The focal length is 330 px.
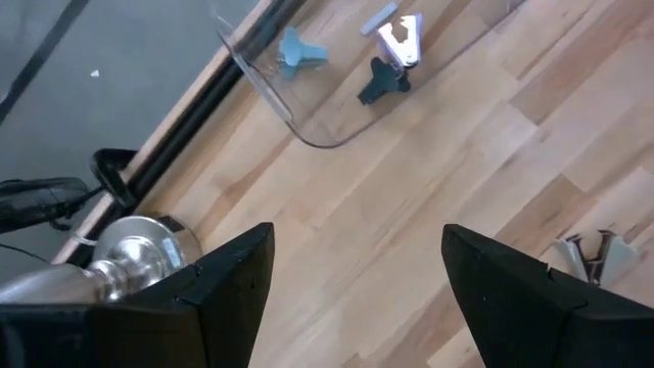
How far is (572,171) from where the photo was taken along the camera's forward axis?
12.45 inches

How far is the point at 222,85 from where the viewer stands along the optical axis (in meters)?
0.38

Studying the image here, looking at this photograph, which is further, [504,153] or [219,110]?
[219,110]

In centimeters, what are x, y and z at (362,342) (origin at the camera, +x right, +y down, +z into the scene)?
(3.6, 16.9, 35.7)

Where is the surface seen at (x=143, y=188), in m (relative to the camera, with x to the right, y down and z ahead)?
(-0.224, 0.002, 0.398)

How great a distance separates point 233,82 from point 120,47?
137.9cm

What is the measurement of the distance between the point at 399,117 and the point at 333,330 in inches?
9.55

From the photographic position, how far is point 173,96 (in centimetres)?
134.4

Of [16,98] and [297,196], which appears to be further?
[16,98]

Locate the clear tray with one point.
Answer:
(308, 127)

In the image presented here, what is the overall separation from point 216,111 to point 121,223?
0.17m

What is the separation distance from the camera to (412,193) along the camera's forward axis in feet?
1.14

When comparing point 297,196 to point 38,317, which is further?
point 297,196

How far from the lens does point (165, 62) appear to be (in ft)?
4.45

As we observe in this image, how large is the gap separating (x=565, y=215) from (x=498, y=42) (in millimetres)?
183

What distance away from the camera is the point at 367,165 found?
0.36 metres

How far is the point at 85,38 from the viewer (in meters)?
1.45

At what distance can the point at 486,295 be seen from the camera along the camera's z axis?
3.22 inches
